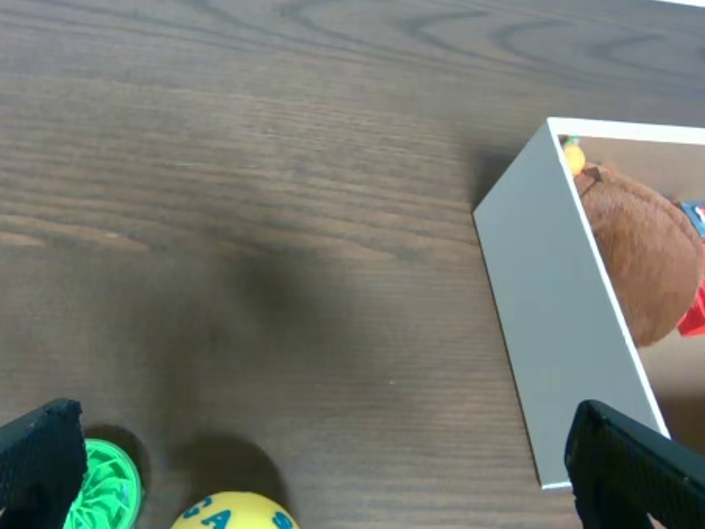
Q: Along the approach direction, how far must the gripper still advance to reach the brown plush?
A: 178 millimeters
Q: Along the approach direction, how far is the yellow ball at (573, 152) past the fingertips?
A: 222 millimeters
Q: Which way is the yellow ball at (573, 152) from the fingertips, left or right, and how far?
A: 150 millimeters to the right
